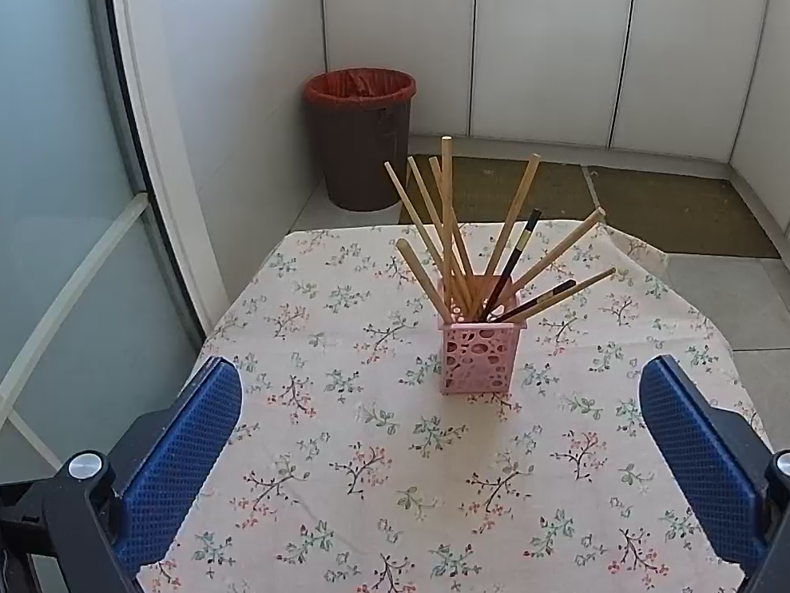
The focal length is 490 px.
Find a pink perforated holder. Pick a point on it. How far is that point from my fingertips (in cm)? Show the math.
Where the fingertips would meet: at (442, 355), depth: about 13.1 cm
Pink perforated holder: at (481, 352), depth: about 43.8 cm
Forward = object depth - fingertip depth = 43.8 - 13.1 = 30.7 cm
Right of the fingertips: about 3.4 cm
Down from the fingertips: about 7.9 cm
Distance = sqrt(forward^2 + right^2 + down^2) = sqrt(30.7^2 + 3.4^2 + 7.9^2) = 31.9 cm
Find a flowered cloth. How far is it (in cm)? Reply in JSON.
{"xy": [383, 550], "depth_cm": 33.3}
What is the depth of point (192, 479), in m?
0.08
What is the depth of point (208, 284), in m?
0.55
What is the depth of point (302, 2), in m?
1.05
